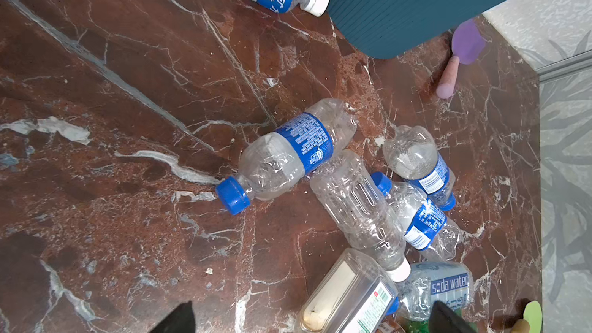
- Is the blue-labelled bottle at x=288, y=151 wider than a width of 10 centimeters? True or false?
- false
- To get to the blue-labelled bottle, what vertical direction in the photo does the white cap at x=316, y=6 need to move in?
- down
